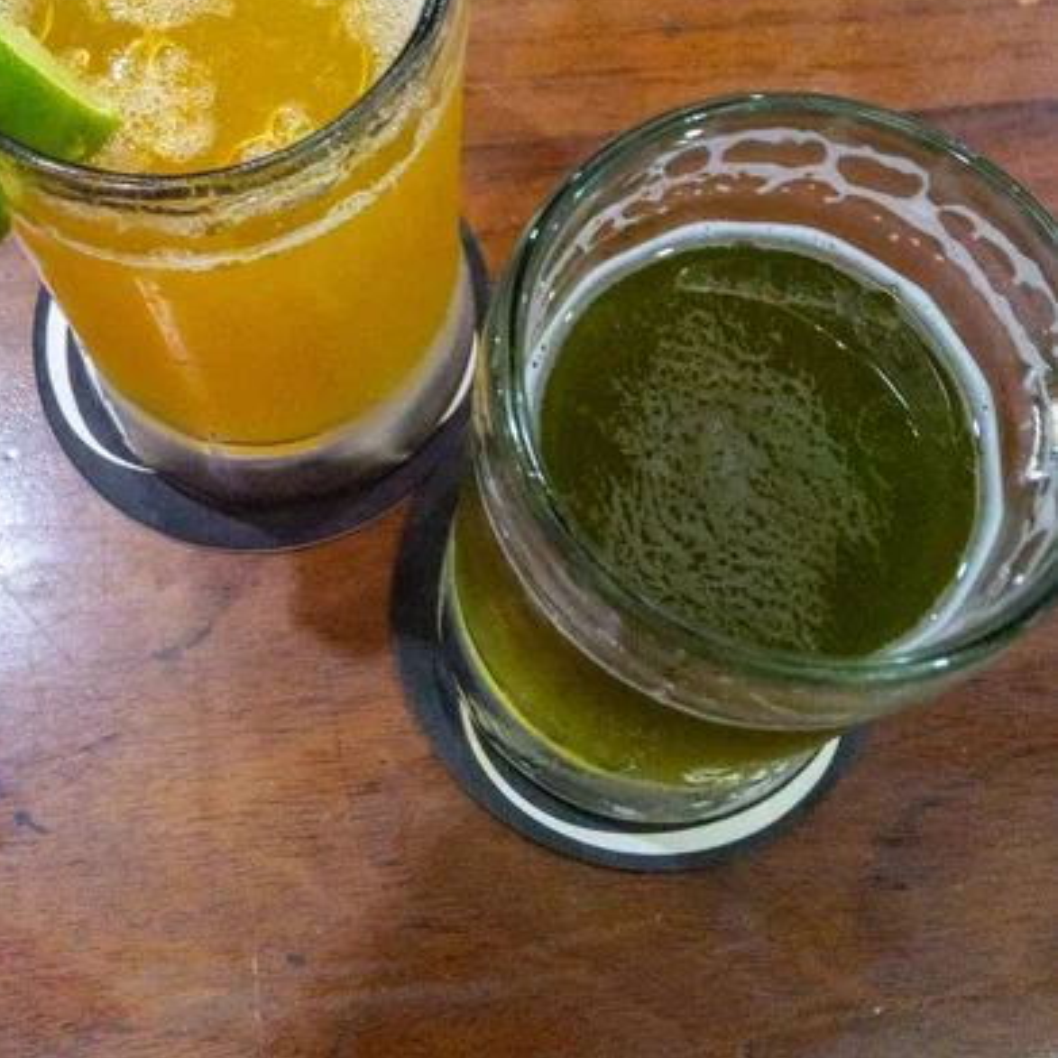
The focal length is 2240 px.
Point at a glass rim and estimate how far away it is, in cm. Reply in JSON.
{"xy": [323, 133], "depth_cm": 32.9}
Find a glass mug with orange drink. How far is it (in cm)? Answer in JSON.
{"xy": [231, 85], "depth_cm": 36.8}
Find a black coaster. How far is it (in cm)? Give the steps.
Pixel: (510, 780)
Opposite edges: (391, 618), (731, 856)
Span in pixels = √((731 - 391)² + (856 - 618)²) = 415 px
Actual span ≈ 7.2 cm
Distance = focal length × actual span / span in pixels = 2240 × 7.2 / 415 = 38.9 cm
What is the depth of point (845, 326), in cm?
36.1
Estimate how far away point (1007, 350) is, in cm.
35.3
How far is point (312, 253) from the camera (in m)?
0.351
